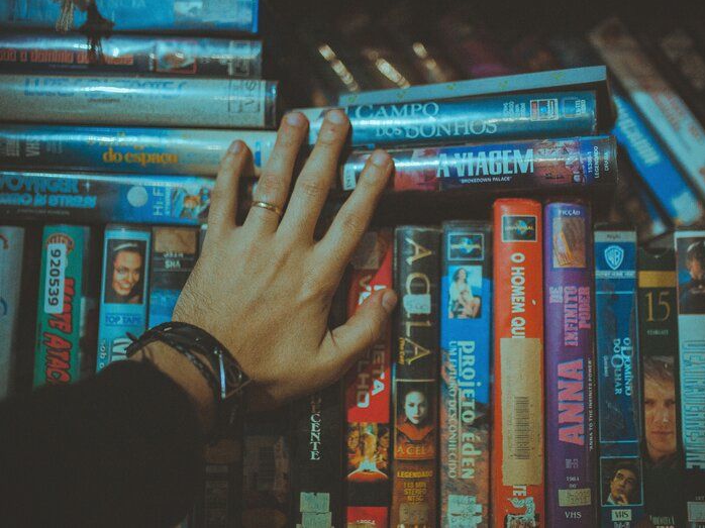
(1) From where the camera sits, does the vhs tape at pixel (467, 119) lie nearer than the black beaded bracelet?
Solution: no
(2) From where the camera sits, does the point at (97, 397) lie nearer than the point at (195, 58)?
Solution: yes
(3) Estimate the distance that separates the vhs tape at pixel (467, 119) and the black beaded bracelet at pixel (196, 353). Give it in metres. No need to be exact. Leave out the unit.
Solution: 0.23
